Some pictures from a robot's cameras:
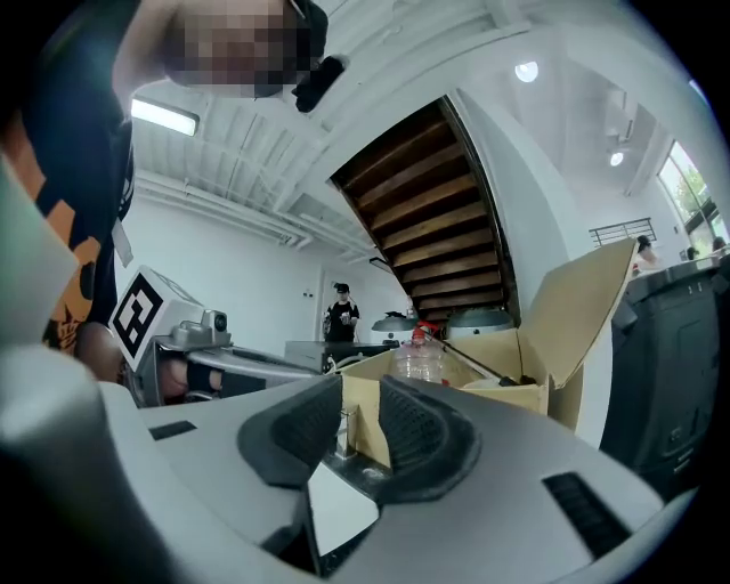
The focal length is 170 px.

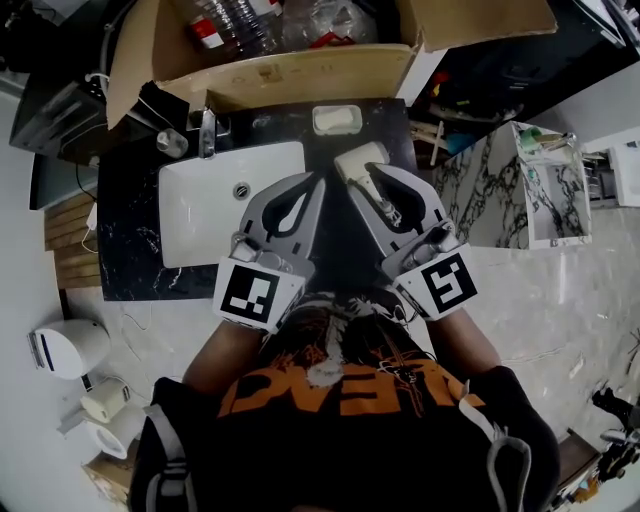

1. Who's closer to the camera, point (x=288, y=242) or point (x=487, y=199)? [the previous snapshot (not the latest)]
point (x=487, y=199)
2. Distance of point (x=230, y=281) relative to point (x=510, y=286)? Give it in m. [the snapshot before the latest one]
3.68
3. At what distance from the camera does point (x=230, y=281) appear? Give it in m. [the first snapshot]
2.03
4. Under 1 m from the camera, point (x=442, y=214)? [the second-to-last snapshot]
No
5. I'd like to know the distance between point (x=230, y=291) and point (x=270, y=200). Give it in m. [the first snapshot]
1.37
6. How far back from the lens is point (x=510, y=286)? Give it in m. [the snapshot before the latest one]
1.77
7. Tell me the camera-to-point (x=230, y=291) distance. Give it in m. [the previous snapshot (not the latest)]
2.01
